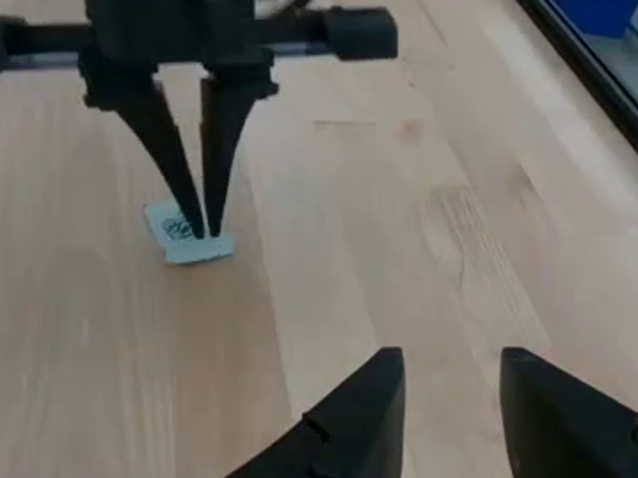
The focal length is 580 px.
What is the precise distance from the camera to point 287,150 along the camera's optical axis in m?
0.364

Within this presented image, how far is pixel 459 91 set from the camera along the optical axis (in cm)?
44.6

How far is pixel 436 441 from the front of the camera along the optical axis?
0.792 feet

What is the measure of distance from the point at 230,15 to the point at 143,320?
5.35 inches

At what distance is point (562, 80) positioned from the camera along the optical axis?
487 mm

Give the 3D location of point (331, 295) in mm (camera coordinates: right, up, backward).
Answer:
(7, -29, -290)

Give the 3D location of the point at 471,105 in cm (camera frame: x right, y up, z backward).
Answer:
(11.8, 10.2, -43.5)

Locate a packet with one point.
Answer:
(191, 233)

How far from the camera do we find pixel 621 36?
2496mm

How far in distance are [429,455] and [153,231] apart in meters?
0.173

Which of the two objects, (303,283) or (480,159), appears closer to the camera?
(303,283)

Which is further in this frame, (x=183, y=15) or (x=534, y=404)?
(x=183, y=15)

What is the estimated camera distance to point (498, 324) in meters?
0.291

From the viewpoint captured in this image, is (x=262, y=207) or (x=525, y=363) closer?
(x=525, y=363)

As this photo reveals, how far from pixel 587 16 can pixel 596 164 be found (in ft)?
7.968

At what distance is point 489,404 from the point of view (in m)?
0.258

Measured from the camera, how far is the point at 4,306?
0.264m

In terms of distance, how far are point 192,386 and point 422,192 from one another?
183 mm
